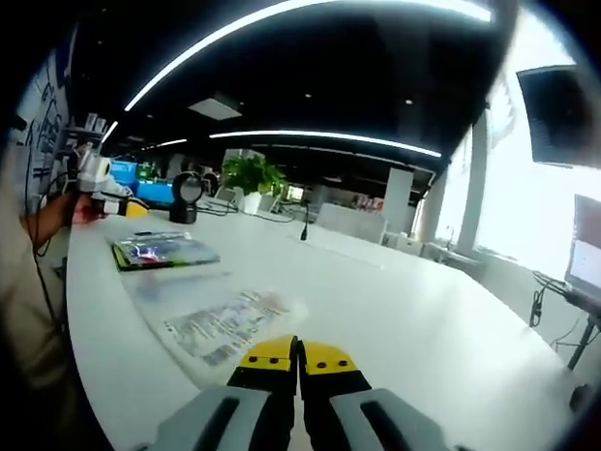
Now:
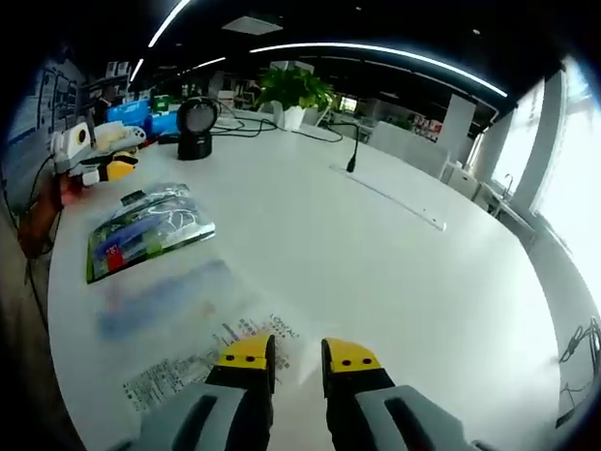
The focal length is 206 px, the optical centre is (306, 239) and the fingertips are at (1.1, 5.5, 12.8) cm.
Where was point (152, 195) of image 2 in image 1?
[166, 234]
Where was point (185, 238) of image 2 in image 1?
[199, 259]
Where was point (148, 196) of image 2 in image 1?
[162, 234]
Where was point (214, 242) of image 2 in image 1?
[220, 266]
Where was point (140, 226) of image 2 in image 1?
[164, 246]
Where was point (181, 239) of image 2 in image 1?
[197, 259]
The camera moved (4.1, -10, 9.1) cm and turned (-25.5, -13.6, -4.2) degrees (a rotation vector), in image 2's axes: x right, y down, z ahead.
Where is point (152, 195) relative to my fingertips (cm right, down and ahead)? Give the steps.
In image 1: (166, 234)
Lens distortion: too large to triangulate
Depth by eye ≈ 21.1 cm
Right of the camera ≈ -20.3 cm
Down from the camera ≈ -5.7 cm
From the fingertips = (right, down, depth) - fingertips = (-20.3, -5.7, 21.1) - (1.1, 5.5, 12.8) = (-21.4, -11.2, 8.3) cm
Between the fingers? no
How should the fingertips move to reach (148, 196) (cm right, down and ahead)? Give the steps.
In image 1: (162, 234)
Lens distortion: too large to triangulate
Depth by eye ≈ 20.8 cm
Right of the camera ≈ -20.8 cm
Down from the camera ≈ -5.6 cm
From the fingertips = (right, down, depth) - fingertips = (-20.8, -5.6, 20.8) - (1.1, 5.5, 12.8) = (-21.9, -11.1, 8.0) cm
Between the fingers? no
